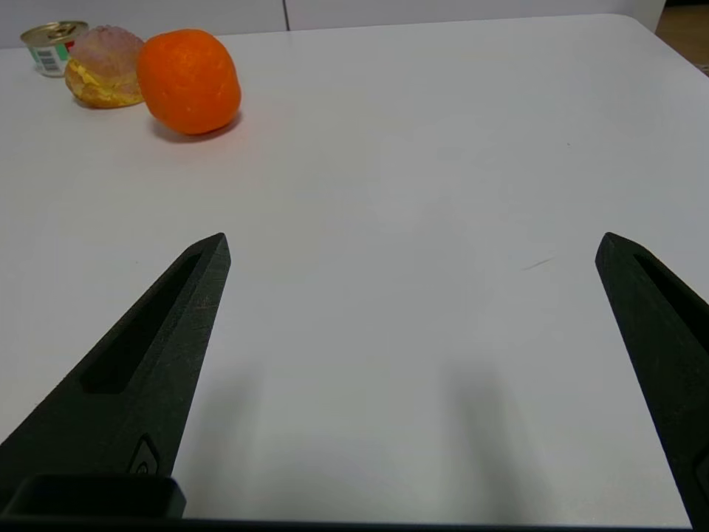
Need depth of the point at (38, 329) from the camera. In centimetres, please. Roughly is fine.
25 centimetres
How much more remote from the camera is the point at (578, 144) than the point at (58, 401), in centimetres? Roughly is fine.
26 centimetres
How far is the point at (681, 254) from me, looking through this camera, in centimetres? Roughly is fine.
25 centimetres
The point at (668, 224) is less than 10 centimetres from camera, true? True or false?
false
